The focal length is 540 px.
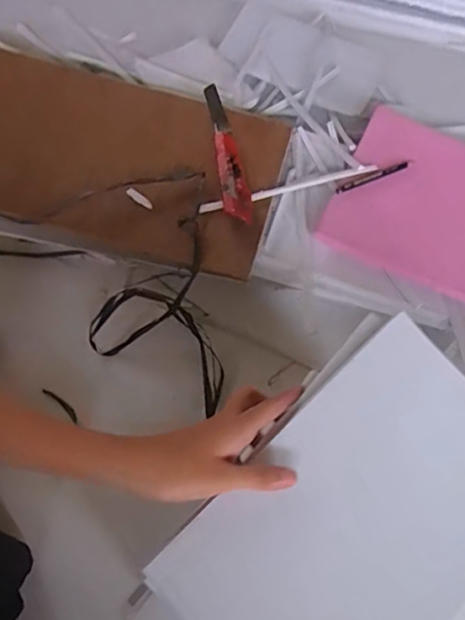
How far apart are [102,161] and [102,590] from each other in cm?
47.9

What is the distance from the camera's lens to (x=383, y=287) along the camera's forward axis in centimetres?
62.7

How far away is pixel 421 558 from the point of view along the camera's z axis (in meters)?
0.357

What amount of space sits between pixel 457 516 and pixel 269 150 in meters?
0.473

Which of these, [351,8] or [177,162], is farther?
[351,8]

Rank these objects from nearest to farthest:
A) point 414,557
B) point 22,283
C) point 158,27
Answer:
point 414,557
point 22,283
point 158,27

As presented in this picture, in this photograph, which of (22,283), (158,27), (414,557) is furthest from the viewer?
(158,27)

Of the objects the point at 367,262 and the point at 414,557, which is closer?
the point at 414,557

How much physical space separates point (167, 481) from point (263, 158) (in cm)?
45.6

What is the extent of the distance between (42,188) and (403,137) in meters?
0.436

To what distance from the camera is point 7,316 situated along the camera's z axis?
60.9 cm

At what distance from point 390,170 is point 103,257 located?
360mm

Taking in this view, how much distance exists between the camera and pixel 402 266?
63.3 centimetres

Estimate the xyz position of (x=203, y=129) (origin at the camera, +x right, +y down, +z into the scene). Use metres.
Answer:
(-0.037, -0.209, 0.685)

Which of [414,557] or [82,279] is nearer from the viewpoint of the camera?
[414,557]

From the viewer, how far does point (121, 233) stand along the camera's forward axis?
2.075 ft

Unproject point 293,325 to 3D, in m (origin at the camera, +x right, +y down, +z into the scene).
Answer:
(0.070, 0.023, 0.636)

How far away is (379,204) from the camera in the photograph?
662mm

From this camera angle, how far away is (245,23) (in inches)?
33.36

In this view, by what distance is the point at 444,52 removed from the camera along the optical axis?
0.857 meters

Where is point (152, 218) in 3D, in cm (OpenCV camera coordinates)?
(-9.3, -9.8, 63.3)

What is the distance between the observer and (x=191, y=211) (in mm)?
631

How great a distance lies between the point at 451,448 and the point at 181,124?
49.0 centimetres
